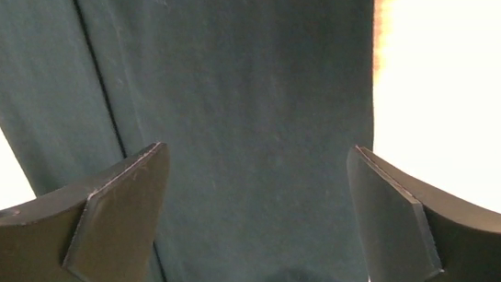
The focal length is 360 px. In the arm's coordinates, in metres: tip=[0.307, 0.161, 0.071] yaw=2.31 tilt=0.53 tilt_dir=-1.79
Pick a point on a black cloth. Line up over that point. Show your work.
Black cloth: pixel (192, 19)
Spot straight below the gripper: (282, 113)
Offset right in the picture ≈ -0.050 m
Offset up in the picture ≈ 0.043 m
Picture right, in the arm's axes = (cos(yaw), sin(yaw)) = (cos(2.31), sin(2.31)) = (-0.674, 0.739)
Picture up, in the arm's axes = (-sin(yaw), cos(yaw)) = (-0.739, -0.674)
Move = offset right × picture right + offset up × picture up = -0.050 × (-0.674, 0.739) + 0.043 × (-0.739, -0.674) = (0.002, -0.066) m
Target = tip + move = (0.307, 0.161) + (0.002, -0.066) = (0.309, 0.095) m
Length of the move = √(0.002² + (-0.066)²) = 0.066 m
Already lined up (within 0.02 m)? 0.066 ≥ 0.02, so no
